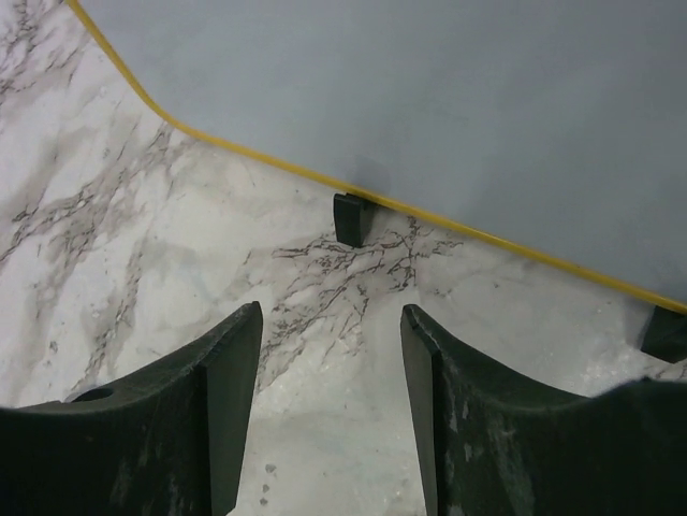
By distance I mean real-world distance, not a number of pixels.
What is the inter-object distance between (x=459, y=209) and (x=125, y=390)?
137 millimetres

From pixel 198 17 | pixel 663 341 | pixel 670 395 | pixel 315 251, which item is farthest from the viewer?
pixel 315 251

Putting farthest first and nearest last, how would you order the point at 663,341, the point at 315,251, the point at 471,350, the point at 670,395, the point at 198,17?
1. the point at 315,251
2. the point at 663,341
3. the point at 198,17
4. the point at 471,350
5. the point at 670,395

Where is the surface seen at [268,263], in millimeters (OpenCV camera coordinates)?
(-43, 2, 230)

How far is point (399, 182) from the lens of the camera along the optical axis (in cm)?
17.5

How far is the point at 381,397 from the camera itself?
0.21m

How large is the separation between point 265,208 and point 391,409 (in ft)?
0.41

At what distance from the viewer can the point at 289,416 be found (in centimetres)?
22.4

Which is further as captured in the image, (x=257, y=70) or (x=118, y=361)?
(x=118, y=361)

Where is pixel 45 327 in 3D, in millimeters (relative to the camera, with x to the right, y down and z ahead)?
(-199, 44, 275)

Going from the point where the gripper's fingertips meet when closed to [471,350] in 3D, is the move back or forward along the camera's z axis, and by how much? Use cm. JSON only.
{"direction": "back", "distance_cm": 4.8}

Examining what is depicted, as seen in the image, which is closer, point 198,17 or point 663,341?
point 198,17

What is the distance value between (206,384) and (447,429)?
0.05 meters

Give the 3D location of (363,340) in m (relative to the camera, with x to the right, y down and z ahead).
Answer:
(0.008, 0.040, 0.214)

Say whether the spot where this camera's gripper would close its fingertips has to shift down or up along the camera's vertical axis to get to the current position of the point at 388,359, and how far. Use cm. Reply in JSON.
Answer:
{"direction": "down", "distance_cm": 3.0}

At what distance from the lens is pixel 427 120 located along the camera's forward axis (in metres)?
0.14

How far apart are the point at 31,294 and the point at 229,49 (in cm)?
23.5

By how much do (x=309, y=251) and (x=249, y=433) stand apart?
106mm

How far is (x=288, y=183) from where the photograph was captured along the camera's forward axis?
22.9cm

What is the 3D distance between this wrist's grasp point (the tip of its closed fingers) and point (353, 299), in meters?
0.07

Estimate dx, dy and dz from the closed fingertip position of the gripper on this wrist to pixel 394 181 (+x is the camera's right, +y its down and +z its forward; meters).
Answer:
(0.026, -0.053, 0.027)

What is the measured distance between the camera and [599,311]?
184 mm

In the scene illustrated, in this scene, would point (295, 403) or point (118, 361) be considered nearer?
point (295, 403)

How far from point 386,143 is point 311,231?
8.0cm

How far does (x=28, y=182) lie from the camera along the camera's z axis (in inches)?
11.15

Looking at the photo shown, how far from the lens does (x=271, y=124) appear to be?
0.588 feet

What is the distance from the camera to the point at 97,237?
0.27 m
